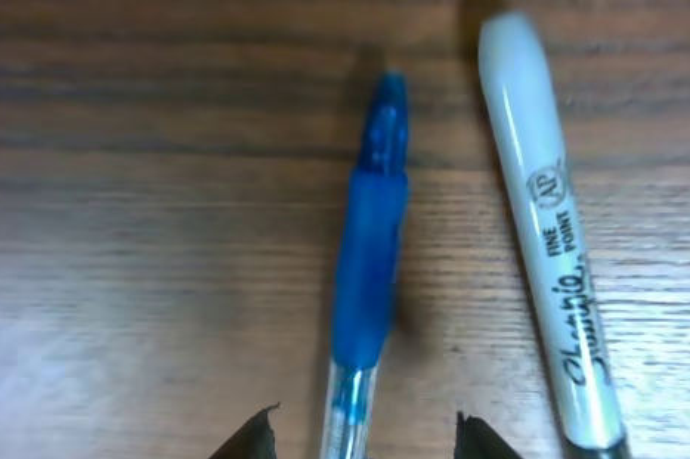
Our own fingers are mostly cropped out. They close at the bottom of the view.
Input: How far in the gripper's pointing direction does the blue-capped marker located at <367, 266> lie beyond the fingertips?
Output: 13 mm
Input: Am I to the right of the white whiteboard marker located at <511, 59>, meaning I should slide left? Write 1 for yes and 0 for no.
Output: 0
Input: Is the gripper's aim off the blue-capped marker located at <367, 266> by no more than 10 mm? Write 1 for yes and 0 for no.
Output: 0
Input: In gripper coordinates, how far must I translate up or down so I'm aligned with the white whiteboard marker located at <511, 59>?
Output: up 69 mm
